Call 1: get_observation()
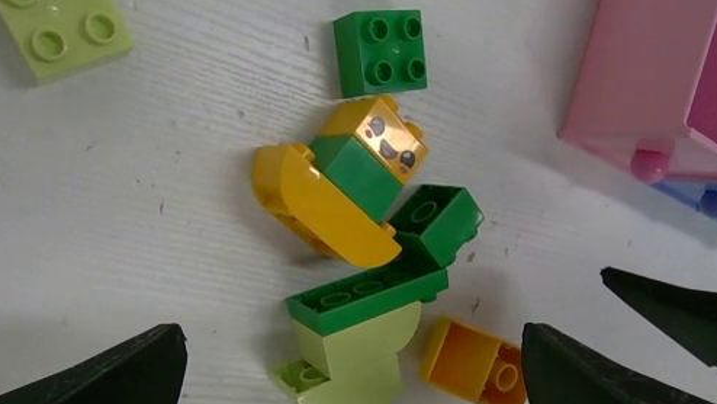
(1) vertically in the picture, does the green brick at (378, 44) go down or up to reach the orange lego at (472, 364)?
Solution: down
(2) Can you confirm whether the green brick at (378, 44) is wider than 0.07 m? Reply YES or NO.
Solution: NO
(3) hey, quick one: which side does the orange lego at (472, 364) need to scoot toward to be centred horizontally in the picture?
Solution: left
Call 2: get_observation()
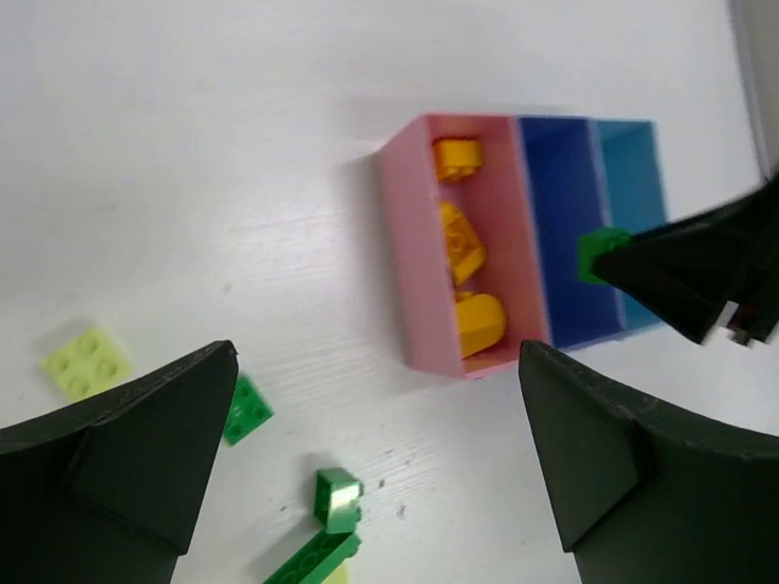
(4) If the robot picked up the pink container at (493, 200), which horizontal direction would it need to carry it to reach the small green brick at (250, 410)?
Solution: left
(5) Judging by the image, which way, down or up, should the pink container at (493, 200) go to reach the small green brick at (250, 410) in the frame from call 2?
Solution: down
